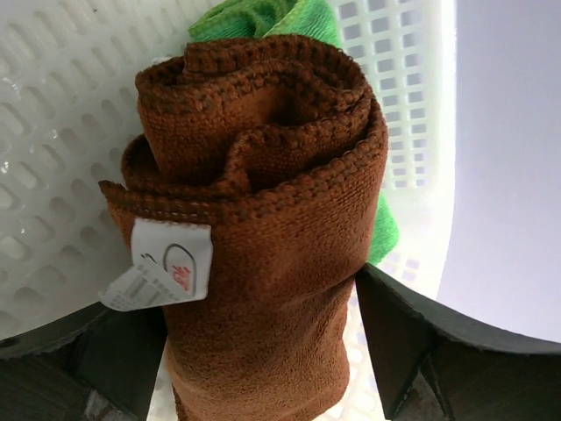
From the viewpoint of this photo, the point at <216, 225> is 2.9 inches away.
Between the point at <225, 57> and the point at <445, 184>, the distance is 7.1 inches.
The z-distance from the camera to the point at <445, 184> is 8.6 inches.
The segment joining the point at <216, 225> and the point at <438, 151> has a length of 6.7 inches.
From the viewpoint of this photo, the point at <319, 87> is 3.3 inches away.
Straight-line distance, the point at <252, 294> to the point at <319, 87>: 2.2 inches.
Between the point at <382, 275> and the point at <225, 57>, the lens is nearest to the point at <225, 57>.
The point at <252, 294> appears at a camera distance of 3.6 inches.
